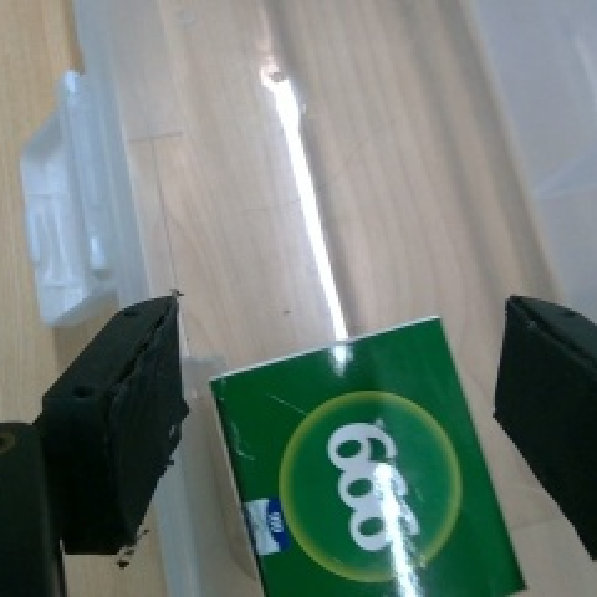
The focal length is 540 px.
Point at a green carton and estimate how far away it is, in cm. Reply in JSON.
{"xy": [374, 521], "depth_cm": 15.6}
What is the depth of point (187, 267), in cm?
24.9
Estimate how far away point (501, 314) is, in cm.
25.6
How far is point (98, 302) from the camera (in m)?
0.17
